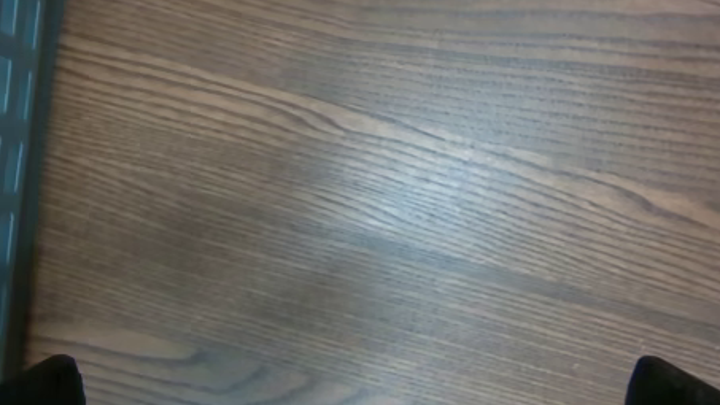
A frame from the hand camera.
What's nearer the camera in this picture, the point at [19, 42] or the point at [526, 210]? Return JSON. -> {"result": "point at [19, 42]"}
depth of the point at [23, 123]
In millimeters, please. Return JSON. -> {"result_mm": 255}
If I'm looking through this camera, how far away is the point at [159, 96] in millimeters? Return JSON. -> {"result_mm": 304}
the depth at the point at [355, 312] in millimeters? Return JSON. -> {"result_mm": 311}
